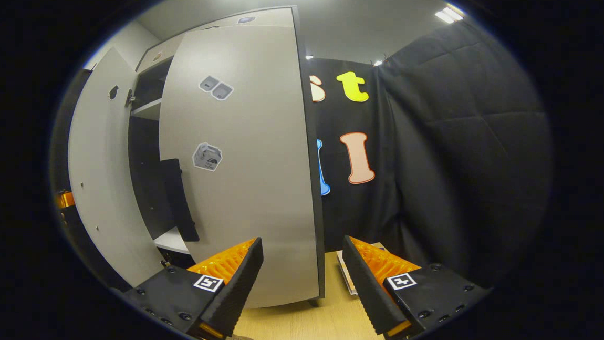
Q1. Point (x=267, y=260) and point (x=324, y=135): which one is nearer to the camera? Answer in a sentence.
A1. Of the two, point (x=267, y=260) and point (x=324, y=135), the one nearest the camera is point (x=267, y=260).

Q2. Point (x=301, y=116) and point (x=415, y=211): which one is nearer to the camera? Answer in a sentence.
A2. Of the two, point (x=301, y=116) and point (x=415, y=211), the one nearest the camera is point (x=301, y=116).

Q3. Point (x=213, y=205) and point (x=279, y=267): which one is nearer to the camera? Answer in a sentence.
A3. Of the two, point (x=213, y=205) and point (x=279, y=267), the one nearest the camera is point (x=213, y=205).

Q4. Let me know the depth of point (x=320, y=226). Answer in a sentence.
A4. The camera sees point (x=320, y=226) at a depth of 30.5 cm.

Q5. how far is point (x=267, y=260) from point (x=415, y=211) in real life
Answer in a sentence.
A5. The actual distance between point (x=415, y=211) and point (x=267, y=260) is close to 81.9 cm.

